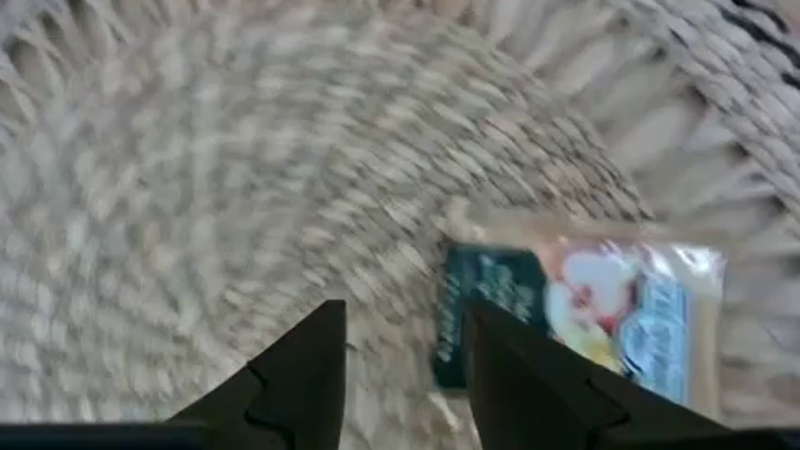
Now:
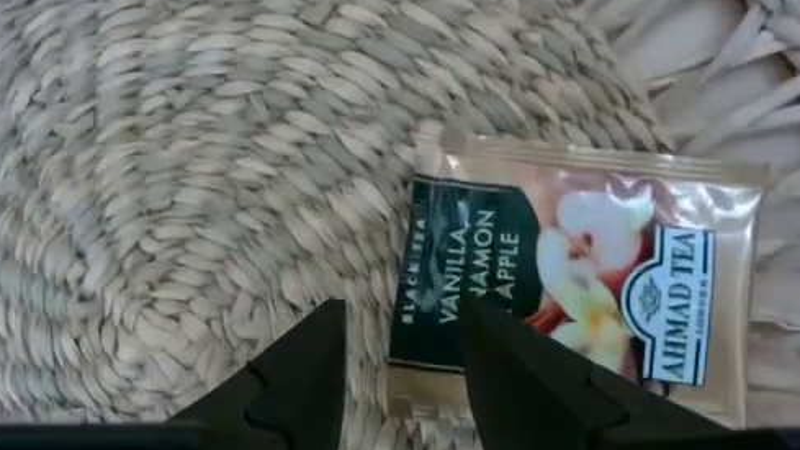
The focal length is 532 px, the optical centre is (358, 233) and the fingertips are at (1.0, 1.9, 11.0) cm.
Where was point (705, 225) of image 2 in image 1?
[682, 279]
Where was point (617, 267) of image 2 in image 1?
[611, 314]
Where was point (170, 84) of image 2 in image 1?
[250, 167]
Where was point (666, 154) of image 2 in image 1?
[648, 223]
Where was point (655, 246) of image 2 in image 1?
[641, 296]
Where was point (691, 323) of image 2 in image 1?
[672, 358]
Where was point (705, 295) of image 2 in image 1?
[683, 336]
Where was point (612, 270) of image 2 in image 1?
[607, 316]
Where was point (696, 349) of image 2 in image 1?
[678, 379]
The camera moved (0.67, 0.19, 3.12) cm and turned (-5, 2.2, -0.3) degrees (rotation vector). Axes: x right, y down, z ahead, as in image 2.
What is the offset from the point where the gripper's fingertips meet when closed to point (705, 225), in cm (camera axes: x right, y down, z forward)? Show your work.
Same point in image 1: (682, 279)
Lens distortion: small
Corrected for the turn = (682, 279) rotated by (5, -2.2, 0.3) degrees = (653, 234)
Parallax in x = 653 - 705 = -52 px
Pixels from centre = 653 - 358 = 295 px
Depth = (focal length * move right - pixels from centre * move ahead) / parallax = (532 * 0.67 - 295 * 3.12) / (-52) = (356.44 - 920.4) / (-52) = -563.96 / (-52) = 10.8 cm
Right of the camera = (x - centre x) * depth / focal length = (705 - 358) * 10.8 / 532 = 7.0 cm
Down from the camera = (y - centre y) * depth / focal length = (225 - 233) * 10.8 / 532 = -0.2 cm
Offset = (right, down, depth) - fingertips = (7.0, -0.2, 10.8) - (1.0, 1.9, 11.0) = (6.0, -2.1, -0.2) cm
Would the fingertips close on that exact spot? no
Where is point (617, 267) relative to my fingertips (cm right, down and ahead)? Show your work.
Same point in image 1: (611, 314)
Lens distortion: small
Corrected for the turn = (611, 314) rotated by (5, -2.2, 0.3) degrees = (584, 267)
Parallax in x = 584 - 617 = -33 px
Pixels from centre = 584 - 358 = 226 px
Depth = (focal length * move right - pixels from centre * move ahead) / parallax = (532 * 0.67 - 226 * 3.12) / (-33) = (356.44 - 705.12) / (-33) = -348.68 / (-33) = 10.6 cm
Right of the camera = (x - centre x) * depth / focal length = (617 - 358) * 10.6 / 532 = 5.2 cm
Down from the camera = (y - centre y) * depth / focal length = (267 - 233) * 10.6 / 532 = 0.7 cm
Offset = (right, down, depth) - fingertips = (5.2, 0.7, 10.6) - (1.0, 1.9, 11.0) = (4.2, -1.2, -0.4) cm
Would the fingertips close on that exact spot? maybe
